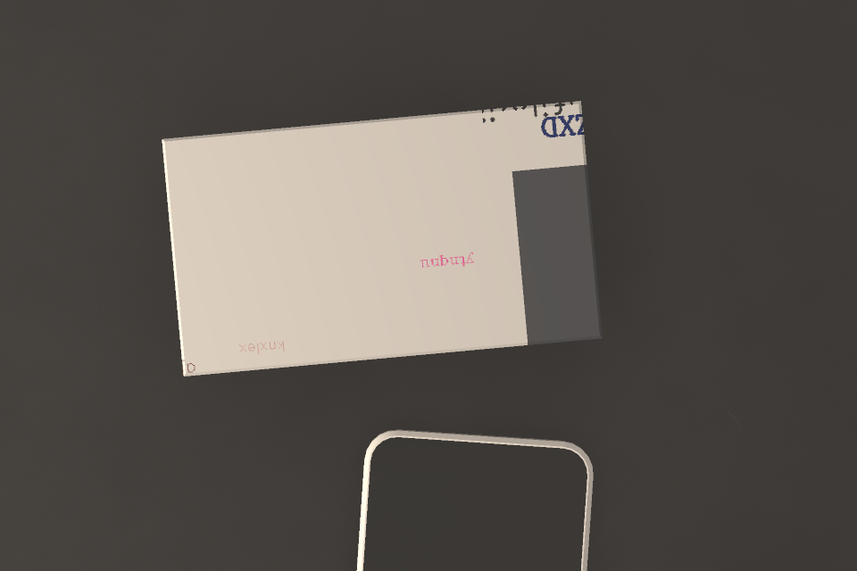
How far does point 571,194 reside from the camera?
633 millimetres

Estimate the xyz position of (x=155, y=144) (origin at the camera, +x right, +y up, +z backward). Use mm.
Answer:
(-87, 45, -712)

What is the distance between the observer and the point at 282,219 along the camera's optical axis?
0.633 metres

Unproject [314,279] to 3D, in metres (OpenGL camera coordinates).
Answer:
(-0.032, 0.002, -0.633)

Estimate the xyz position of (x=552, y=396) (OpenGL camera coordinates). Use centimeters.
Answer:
(3.9, -3.5, -71.2)

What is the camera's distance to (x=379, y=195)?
24.92 inches

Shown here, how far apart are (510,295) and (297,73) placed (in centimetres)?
12.4

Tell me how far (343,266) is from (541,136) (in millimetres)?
67

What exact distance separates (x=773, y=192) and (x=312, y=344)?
0.558 feet

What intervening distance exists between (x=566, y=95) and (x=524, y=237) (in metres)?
0.094

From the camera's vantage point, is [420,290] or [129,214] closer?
[420,290]

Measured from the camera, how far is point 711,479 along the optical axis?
0.712 meters

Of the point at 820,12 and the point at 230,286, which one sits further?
the point at 820,12

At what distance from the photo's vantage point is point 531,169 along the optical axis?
63.3 cm

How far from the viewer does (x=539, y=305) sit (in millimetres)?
633

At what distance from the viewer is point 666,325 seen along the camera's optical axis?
28.03 inches

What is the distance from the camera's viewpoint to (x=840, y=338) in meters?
0.712

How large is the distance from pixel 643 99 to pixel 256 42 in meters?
0.125

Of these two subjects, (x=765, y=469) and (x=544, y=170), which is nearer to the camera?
(x=544, y=170)

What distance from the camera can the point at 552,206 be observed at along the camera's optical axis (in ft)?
2.077

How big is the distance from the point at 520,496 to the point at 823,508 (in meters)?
0.097
